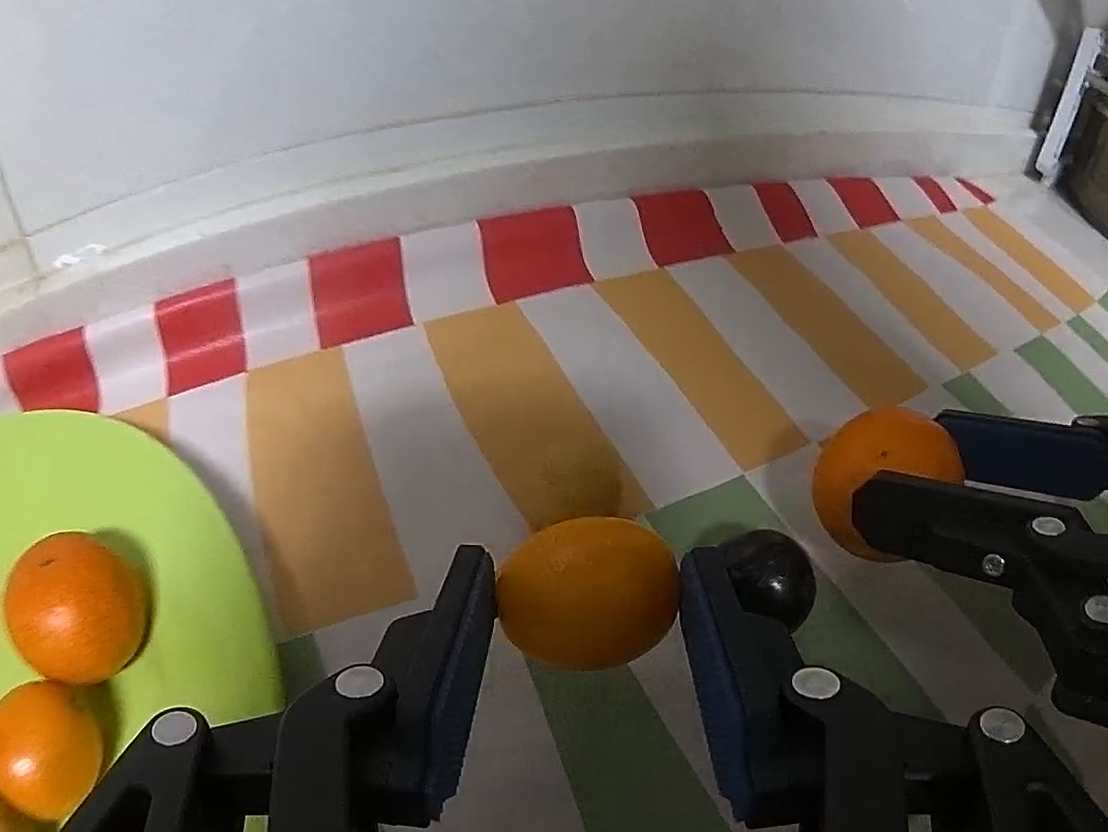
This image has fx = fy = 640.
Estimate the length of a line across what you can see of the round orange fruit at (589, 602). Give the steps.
Actual size ≈ 3.1 cm
Opposite edges: (580, 517), (597, 669)
Size in pixels = √((597 - 580)² + (669 - 517)²) = 153 px
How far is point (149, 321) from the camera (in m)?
0.195
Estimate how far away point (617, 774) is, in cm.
12.9
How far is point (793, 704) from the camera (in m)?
0.074
